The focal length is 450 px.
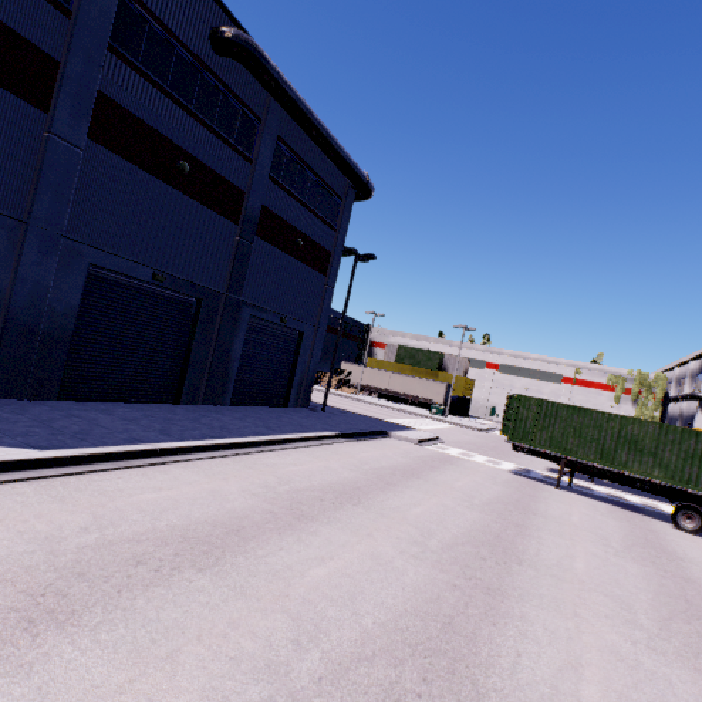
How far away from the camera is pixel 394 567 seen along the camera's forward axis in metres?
7.59

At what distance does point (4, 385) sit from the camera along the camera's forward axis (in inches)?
501

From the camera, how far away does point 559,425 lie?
63.1ft

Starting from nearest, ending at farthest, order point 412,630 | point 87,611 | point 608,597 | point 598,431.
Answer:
point 87,611, point 412,630, point 608,597, point 598,431

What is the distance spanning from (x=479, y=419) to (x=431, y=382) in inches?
446

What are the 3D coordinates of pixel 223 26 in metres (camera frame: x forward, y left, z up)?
(17.04, 4.65, 11.88)

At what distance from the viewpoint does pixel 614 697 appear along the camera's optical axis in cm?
521

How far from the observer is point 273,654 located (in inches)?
187

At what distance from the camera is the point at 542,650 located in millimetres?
5925

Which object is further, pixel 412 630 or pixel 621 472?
pixel 621 472

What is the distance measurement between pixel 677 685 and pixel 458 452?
723 inches

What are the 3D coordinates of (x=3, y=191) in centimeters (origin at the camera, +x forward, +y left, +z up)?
(1214, 906, 416)

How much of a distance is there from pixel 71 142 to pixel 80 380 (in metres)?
7.22

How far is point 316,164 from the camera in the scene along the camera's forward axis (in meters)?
24.3

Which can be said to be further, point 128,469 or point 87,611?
point 128,469

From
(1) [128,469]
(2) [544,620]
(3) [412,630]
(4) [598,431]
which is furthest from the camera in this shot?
(4) [598,431]

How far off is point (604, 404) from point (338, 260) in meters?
52.1

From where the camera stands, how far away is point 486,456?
81.2 feet

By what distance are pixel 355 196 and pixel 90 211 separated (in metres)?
17.4

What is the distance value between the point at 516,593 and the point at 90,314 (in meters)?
14.6

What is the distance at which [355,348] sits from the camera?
76.2 meters

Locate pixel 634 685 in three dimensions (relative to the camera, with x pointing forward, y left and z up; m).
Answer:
(5.53, -3.55, -4.20)

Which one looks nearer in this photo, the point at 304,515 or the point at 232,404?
the point at 304,515
